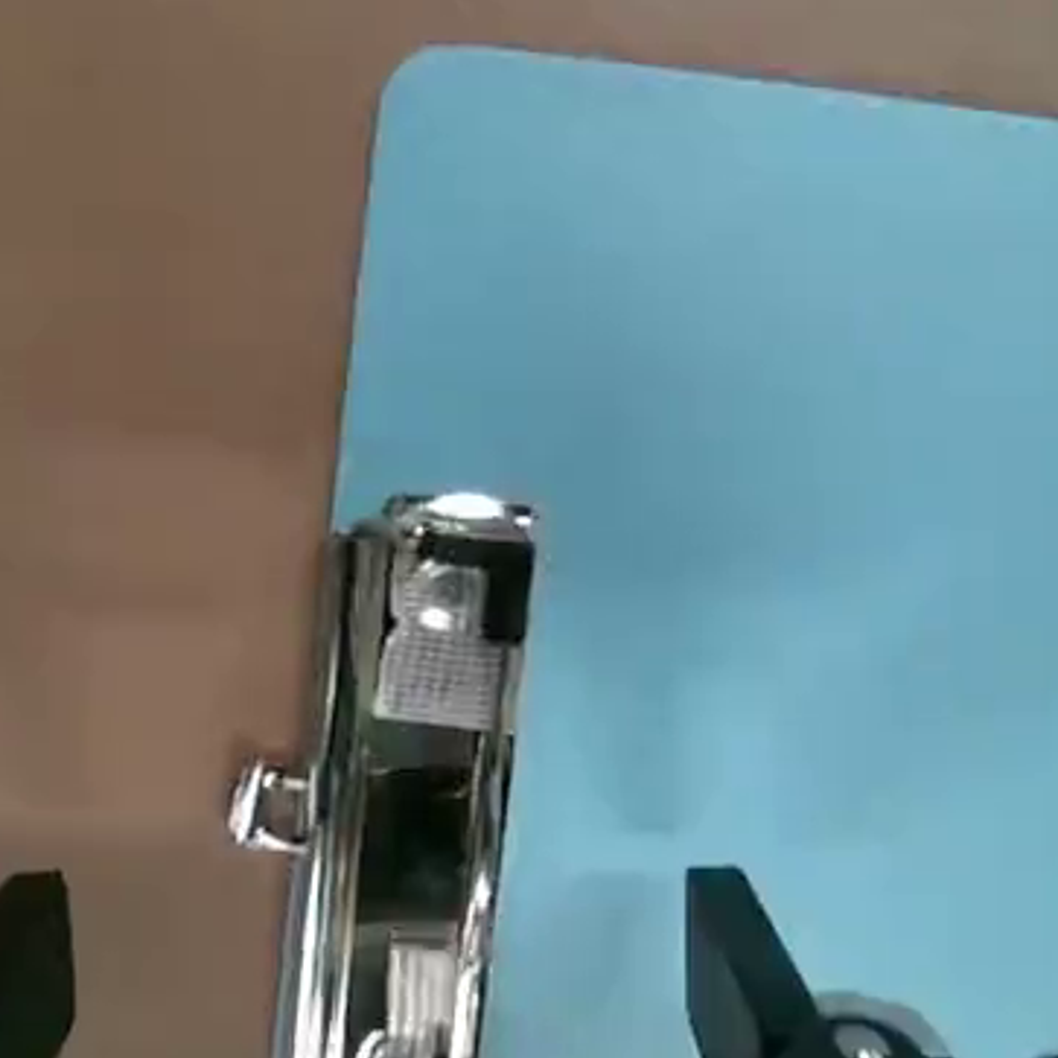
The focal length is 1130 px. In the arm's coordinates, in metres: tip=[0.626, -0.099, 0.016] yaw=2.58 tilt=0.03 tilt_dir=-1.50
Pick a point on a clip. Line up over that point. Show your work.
Clip: at (418, 817)
Where the gripper would land: (387, 884)
Error right in the image ≈ 0.004 m
Error up in the image ≈ 0.010 m
Image right, in the arm's axes = (cos(yaw), sin(yaw)) = (cos(2.58), sin(2.58)) = (-0.846, 0.533)
Image up, in the arm's axes = (-sin(yaw), cos(yaw)) = (-0.533, -0.846)
Move = error right × image right + error up × image up = 0.004 × (-0.846, 0.533) + 0.010 × (-0.533, -0.846) = (-0.009, -0.006) m
Goal = tip + move = (0.626, -0.099) + (-0.009, -0.006) = (0.617, -0.105) m
Length of the move = √((-0.009)² + (-0.006)²) = 0.011 m
Already lined up (within 0.02 m)? 0.011 < 0.02, so yes
